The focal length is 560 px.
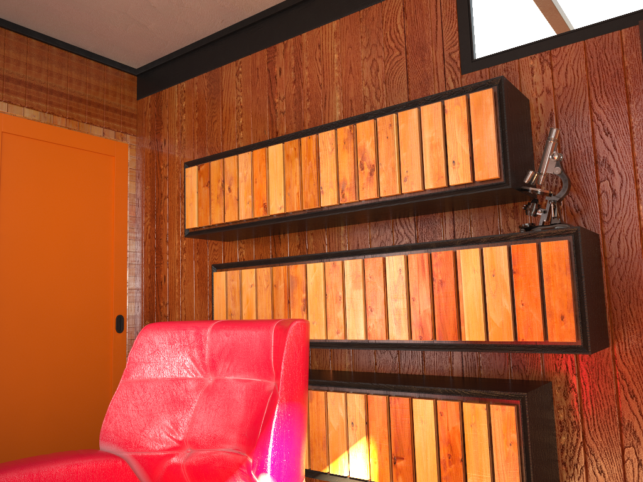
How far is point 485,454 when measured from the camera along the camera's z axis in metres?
1.81

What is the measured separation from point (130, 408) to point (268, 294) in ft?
3.35

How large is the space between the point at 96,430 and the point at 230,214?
1.64 metres

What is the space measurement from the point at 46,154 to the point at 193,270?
106cm

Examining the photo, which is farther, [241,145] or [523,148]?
[241,145]

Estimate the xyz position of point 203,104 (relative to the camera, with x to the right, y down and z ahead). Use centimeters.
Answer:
(-70, -80, 327)

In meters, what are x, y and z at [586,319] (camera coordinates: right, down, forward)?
(0.80, 0.24, 1.68)

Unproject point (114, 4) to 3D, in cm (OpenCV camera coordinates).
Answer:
(-108, -123, 289)

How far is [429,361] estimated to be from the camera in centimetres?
230

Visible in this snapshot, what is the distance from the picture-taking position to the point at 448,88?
7.67ft

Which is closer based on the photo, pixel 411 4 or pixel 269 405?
pixel 269 405

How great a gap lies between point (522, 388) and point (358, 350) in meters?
0.81

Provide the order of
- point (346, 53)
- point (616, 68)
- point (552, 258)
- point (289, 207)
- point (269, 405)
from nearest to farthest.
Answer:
1. point (269, 405)
2. point (552, 258)
3. point (616, 68)
4. point (289, 207)
5. point (346, 53)

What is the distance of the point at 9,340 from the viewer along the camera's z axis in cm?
290

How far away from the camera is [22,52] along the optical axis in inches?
121

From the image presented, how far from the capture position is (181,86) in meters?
3.40

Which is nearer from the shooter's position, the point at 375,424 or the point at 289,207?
the point at 375,424

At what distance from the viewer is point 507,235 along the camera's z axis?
6.05 feet

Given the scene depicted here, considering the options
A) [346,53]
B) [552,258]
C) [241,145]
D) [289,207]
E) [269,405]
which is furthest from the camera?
[241,145]

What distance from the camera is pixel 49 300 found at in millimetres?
3095

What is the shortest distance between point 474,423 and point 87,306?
2374 mm

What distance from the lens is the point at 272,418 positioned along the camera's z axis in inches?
45.6

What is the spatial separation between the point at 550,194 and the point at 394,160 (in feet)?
1.86
